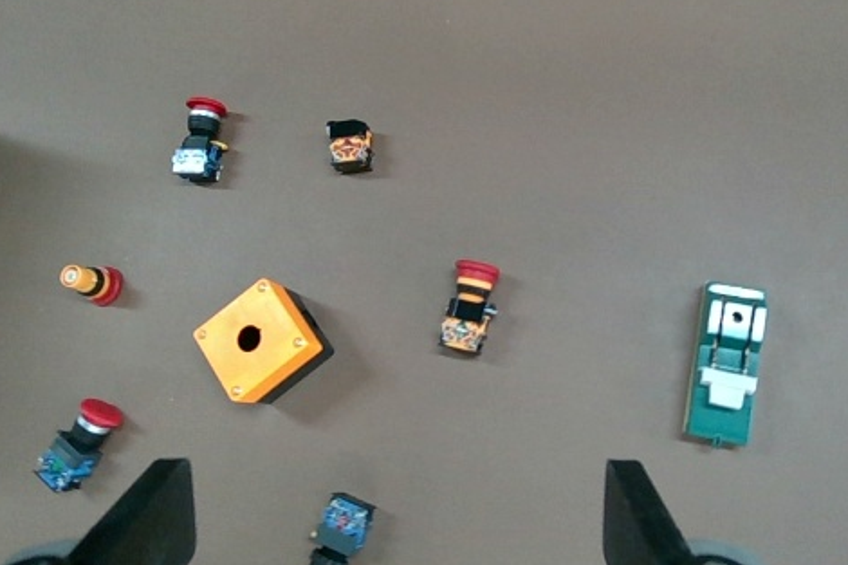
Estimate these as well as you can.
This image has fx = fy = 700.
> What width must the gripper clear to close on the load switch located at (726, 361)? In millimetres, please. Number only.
46
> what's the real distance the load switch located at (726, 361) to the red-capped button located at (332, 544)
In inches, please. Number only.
13.3
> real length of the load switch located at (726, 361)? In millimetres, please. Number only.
120
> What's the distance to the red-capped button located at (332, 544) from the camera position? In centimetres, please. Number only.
55.2
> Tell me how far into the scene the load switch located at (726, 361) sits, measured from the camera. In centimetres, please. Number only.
52.5
